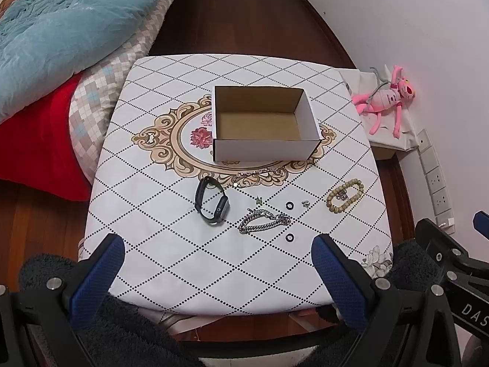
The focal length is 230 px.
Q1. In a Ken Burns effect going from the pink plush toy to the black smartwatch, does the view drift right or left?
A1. left

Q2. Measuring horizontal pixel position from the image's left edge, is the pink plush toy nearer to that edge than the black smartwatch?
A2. no

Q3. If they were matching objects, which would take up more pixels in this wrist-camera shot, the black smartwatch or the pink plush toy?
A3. the black smartwatch

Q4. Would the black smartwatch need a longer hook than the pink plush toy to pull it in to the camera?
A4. no

